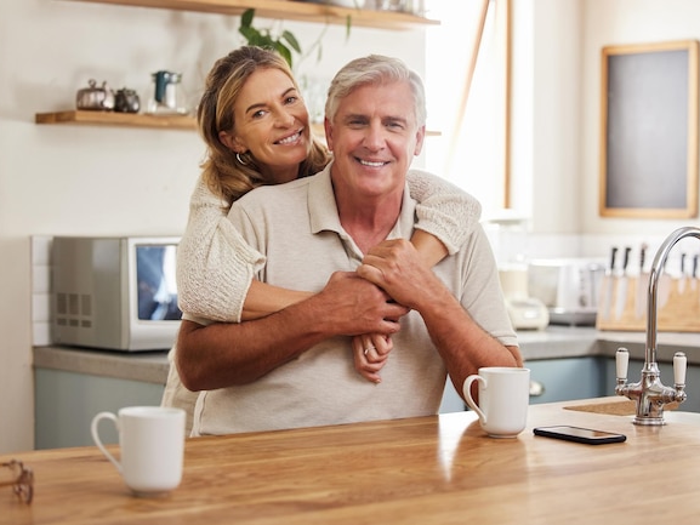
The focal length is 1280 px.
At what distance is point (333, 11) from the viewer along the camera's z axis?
4.18 metres

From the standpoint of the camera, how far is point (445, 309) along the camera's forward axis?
2.40 metres

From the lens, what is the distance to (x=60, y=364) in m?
3.71

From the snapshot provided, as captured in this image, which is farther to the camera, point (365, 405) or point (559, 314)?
point (559, 314)

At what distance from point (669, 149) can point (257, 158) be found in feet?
9.47

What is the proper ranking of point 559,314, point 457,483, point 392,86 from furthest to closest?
point 559,314 → point 392,86 → point 457,483

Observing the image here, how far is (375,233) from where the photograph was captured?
8.40 ft

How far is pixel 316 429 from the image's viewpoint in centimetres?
221

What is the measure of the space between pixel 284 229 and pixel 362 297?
0.71ft

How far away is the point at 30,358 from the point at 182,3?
115cm

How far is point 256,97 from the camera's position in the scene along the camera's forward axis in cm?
267

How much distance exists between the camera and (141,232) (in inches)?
156

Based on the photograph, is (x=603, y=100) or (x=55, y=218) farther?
(x=603, y=100)

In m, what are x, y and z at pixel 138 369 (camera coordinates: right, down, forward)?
(-0.58, 0.29, 3.51)

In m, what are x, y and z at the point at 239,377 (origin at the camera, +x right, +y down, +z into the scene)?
(-0.20, 0.21, 2.34)

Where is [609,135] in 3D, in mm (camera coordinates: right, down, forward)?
(1092, -536, 5400)

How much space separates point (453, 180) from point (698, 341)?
156 cm

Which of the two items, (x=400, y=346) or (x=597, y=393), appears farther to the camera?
(x=597, y=393)

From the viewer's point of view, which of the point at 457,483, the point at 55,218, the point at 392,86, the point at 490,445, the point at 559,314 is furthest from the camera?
the point at 559,314

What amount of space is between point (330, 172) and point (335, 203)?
84 millimetres

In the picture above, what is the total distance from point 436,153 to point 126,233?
1.73 meters

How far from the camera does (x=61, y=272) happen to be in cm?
378

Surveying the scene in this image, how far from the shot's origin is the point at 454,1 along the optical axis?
17.4ft
